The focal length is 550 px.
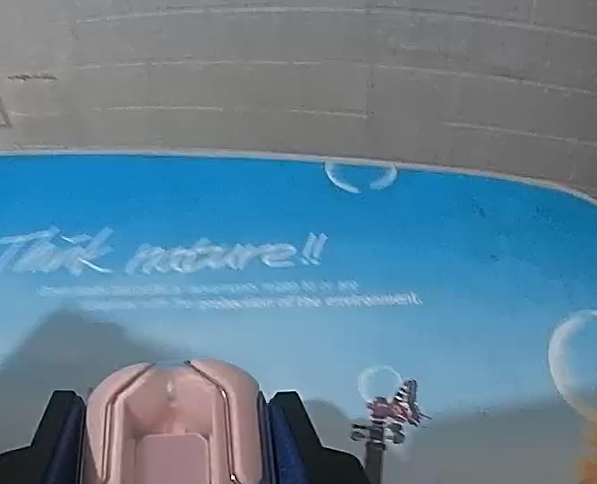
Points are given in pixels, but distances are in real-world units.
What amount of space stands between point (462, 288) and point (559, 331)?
0.044 m

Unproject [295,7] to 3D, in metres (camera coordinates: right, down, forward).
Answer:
(0.007, -0.276, 0.608)

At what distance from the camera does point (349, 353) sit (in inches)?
7.63

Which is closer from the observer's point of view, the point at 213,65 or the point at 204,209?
the point at 204,209

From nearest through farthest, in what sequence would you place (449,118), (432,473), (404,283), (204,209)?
(432,473) → (404,283) → (204,209) → (449,118)

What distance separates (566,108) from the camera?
24.73 inches

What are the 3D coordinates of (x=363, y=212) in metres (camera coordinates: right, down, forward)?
(0.029, -0.013, 0.244)

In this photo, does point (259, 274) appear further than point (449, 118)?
No

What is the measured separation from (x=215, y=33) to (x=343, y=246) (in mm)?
511

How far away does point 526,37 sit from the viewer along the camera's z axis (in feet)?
1.887

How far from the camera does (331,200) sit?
250mm

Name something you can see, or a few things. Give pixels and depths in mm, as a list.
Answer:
- pink earbud case [176,471]: 96 mm

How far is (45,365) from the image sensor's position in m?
0.190

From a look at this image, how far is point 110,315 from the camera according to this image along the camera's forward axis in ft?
0.679

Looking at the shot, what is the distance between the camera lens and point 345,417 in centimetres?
17.6

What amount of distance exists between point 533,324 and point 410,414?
65mm

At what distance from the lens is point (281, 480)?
9.9 centimetres

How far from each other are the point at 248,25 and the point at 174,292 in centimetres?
51.0
